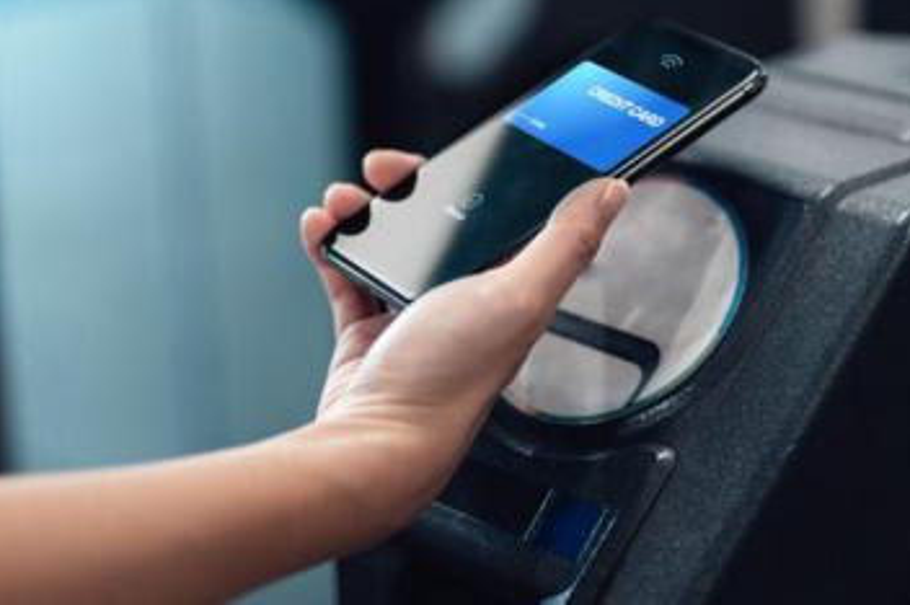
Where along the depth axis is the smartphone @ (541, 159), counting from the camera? 87.5 centimetres
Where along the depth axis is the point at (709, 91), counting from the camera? 85.7 centimetres
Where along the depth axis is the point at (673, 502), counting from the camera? 83.8 centimetres
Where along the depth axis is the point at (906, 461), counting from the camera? 84.2 centimetres
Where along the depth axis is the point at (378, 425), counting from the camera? 81.0 centimetres
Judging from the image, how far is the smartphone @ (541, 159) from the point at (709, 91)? 5.6 centimetres
